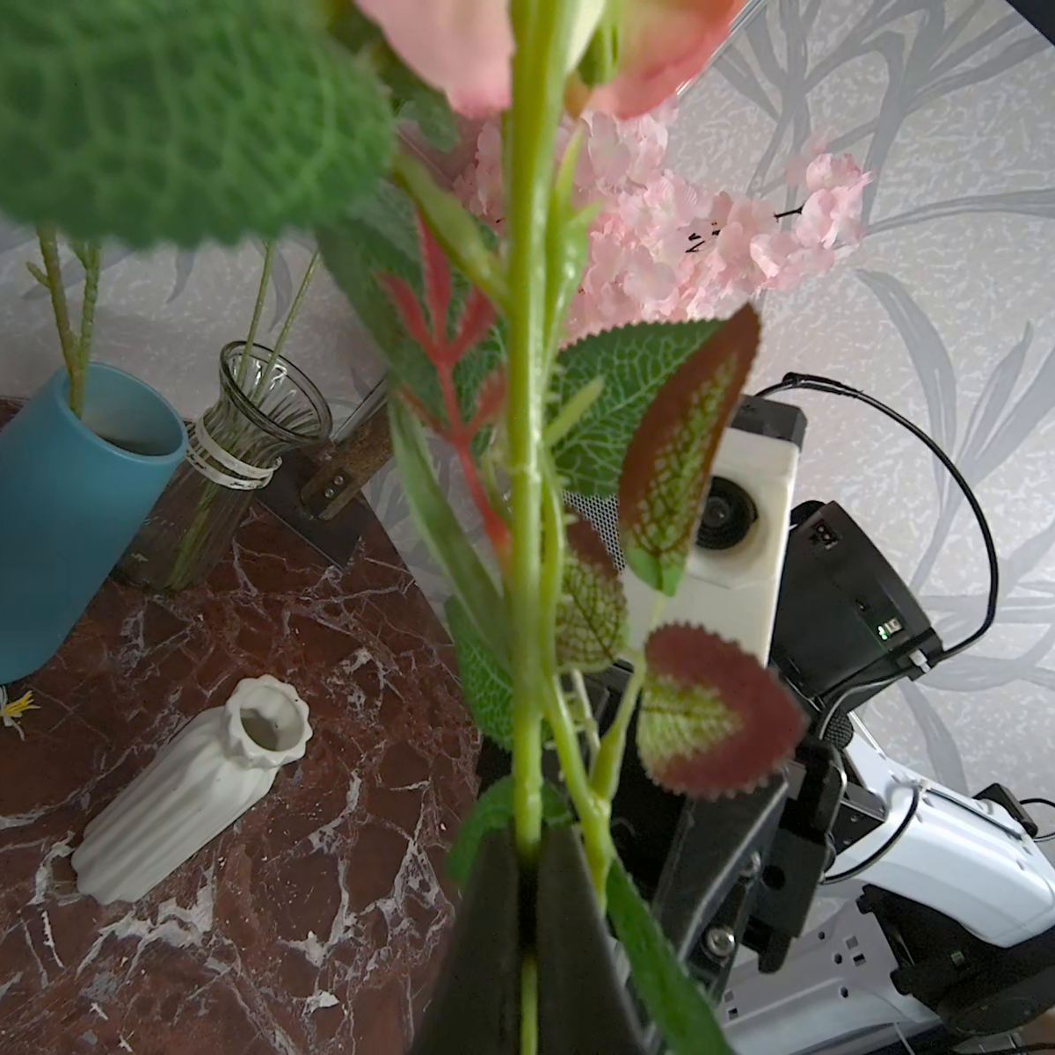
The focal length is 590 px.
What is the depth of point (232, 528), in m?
0.535
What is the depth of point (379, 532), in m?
0.881
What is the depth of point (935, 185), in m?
0.661
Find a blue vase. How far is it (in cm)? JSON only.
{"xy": [10, 558], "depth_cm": 33.8}
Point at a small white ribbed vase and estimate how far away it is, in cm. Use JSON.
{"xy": [210, 774], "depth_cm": 32.7}
